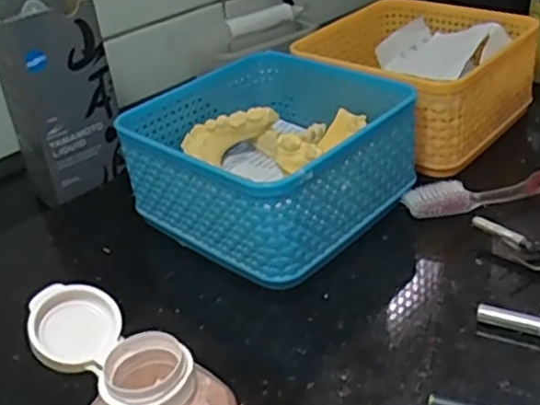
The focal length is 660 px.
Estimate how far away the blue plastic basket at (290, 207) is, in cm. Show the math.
Edge pixels: (125, 165), (415, 165)
Real size ≈ 16.9 cm
Apparent size = 415 - 125 = 290 px
Distance from the camera = focal length · real size / apparent size = 660 · 16.9 / 290 = 38.5 cm
